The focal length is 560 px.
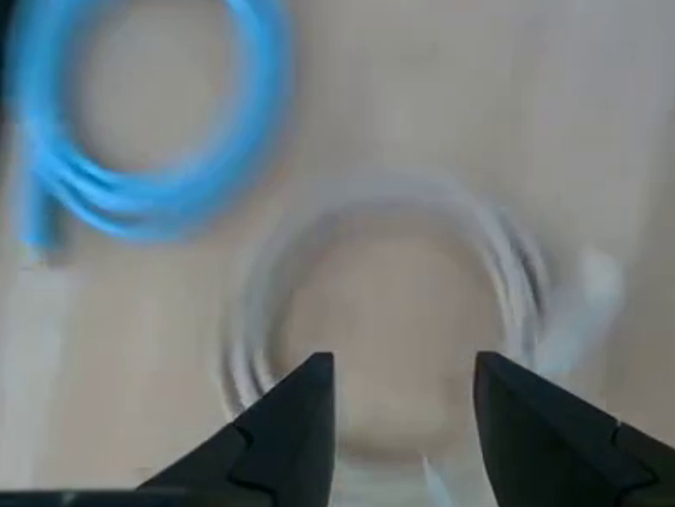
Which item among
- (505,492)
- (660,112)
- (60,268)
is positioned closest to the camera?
(505,492)

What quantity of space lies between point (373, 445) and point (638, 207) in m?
0.139

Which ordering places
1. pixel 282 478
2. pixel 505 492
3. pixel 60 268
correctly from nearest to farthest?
pixel 282 478
pixel 505 492
pixel 60 268

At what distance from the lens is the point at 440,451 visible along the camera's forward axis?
21.8 centimetres

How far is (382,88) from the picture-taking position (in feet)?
0.780

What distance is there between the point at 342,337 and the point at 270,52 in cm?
12.5

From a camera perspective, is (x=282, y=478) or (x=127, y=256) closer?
(x=282, y=478)

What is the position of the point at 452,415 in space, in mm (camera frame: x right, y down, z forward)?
(46, 64, 218)

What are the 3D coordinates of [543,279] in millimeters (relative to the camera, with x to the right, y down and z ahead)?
(80, 10, 214)

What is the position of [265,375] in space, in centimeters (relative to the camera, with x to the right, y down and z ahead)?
(-3.1, 5.3, 24.0)

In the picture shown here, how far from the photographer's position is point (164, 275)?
0.848 feet

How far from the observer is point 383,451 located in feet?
0.736

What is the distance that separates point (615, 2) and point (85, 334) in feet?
0.891

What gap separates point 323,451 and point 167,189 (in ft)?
0.611

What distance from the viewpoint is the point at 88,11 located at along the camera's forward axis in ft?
0.921

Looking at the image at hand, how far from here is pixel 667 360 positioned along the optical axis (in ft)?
0.655

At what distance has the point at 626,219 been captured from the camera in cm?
20.8

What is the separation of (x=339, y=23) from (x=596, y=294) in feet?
0.512

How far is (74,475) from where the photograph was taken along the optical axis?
26.3cm

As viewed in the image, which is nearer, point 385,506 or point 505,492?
point 505,492

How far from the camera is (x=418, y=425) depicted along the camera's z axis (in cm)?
22.2

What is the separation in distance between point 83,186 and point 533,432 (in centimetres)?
23.7

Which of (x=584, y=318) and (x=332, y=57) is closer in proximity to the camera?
(x=584, y=318)
